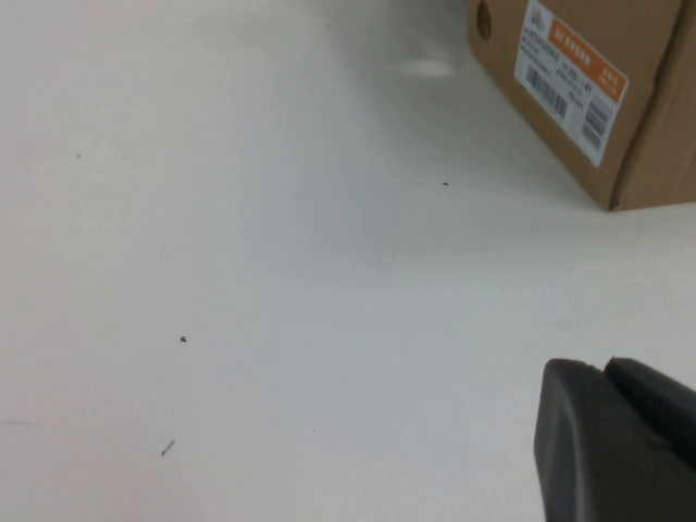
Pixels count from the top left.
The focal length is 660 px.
**nearer the camera? the surface at (297, 285) or the orange-and-white barcode sticker at (569, 75)
Tell me briefly.**
That would be the surface at (297, 285).

**Is distance camera to the surface at (545, 273) smaller than 480 millimetres? (yes/no)**
Yes

**I want to know how far the orange-and-white barcode sticker at (569, 75) is from the surface at (637, 431). In millimetres, please. Tell me briefly.**
Close to 318 millimetres.

**Which is at less depth: the surface at (637, 431) or the surface at (232, 189)? Tell me briefly.**
Closer: the surface at (637, 431)

**Camera-to-surface at (115, 33) range? In millimetres, please. Tell me briefly.**
About 502 millimetres from the camera.

